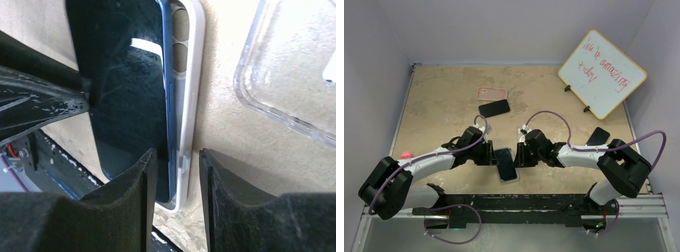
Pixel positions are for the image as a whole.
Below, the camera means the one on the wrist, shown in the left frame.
[request] Give the straight-line distance between the white-rimmed phone case near (x=193, y=78) and the tool tip. Answer in cm. Digits only.
[reply] 5.1
